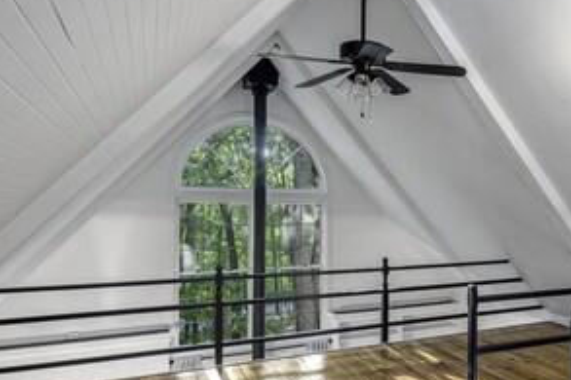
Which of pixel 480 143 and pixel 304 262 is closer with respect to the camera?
pixel 480 143

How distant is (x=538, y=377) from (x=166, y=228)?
442cm

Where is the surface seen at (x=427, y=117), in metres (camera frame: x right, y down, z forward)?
(1.22, -0.60, 3.89)

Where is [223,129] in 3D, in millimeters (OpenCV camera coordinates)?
(-686, -764, 6514)

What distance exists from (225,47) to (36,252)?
7.51ft

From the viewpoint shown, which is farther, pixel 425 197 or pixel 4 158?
pixel 425 197

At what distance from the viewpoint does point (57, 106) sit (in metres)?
1.76

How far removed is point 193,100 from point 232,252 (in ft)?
9.87

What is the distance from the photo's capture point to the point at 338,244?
662cm

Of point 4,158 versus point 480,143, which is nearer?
point 4,158

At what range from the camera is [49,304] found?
18.9ft

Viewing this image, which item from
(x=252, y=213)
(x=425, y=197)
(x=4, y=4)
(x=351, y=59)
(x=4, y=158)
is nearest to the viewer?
(x=4, y=4)

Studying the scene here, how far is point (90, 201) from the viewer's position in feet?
13.2

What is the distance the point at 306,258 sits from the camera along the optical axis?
6657mm

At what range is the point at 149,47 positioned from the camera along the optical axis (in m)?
2.05

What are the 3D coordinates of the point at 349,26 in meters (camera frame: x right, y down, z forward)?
(0.58, -1.35, 3.99)

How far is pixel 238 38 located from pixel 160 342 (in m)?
4.04

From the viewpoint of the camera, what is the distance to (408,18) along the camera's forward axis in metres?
3.43

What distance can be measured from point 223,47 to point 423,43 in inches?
55.9

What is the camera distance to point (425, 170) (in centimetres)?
460

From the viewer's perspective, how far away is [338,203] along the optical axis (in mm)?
6659

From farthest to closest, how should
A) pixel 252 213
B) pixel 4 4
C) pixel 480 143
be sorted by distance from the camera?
1. pixel 252 213
2. pixel 480 143
3. pixel 4 4

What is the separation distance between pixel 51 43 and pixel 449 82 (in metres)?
2.64
